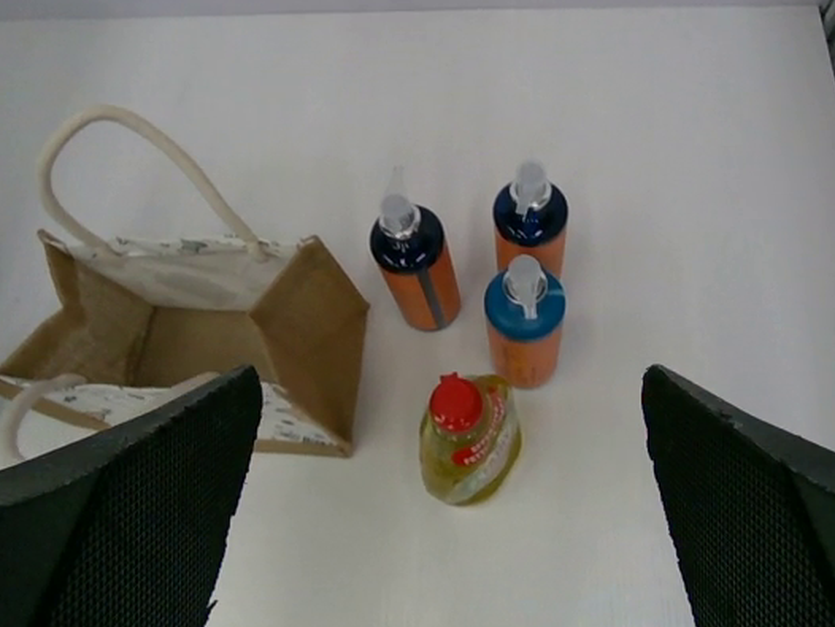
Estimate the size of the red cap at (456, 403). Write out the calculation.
Physical size: about 3.1 cm
Opposite edges: (442, 429), (469, 381)
Size in the image = sqrt((469 - 442)^2 + (429 - 381)^2) = 55 px
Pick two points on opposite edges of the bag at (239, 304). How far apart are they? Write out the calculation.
Physical size: about 24.8 cm
Opposite edges: (45, 252), (362, 338)
Size in the image = sqrt((362 - 45)^2 + (338 - 252)^2) = 328 px
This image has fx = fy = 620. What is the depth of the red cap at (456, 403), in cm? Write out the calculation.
Distance from the camera = focal length * physical size / size in the image = 620 * 3.1 / 55 = 34.9 cm
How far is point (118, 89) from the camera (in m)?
0.725
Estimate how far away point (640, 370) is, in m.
0.532
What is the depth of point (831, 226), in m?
0.572
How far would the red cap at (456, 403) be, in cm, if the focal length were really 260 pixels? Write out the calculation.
Distance from the camera = focal length * physical size / size in the image = 260 * 3.1 / 55 = 14.7 cm
